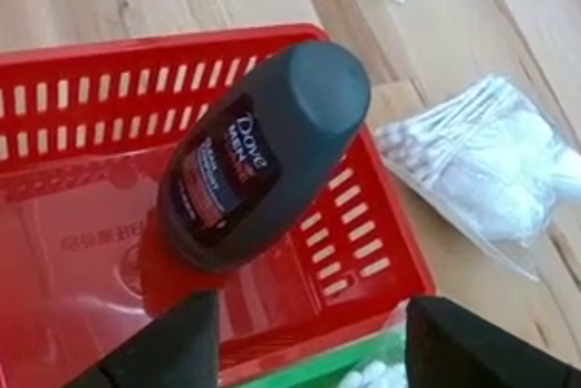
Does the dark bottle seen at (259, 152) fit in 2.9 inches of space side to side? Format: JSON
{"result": true}
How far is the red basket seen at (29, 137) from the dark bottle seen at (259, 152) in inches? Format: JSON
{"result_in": 3.8}
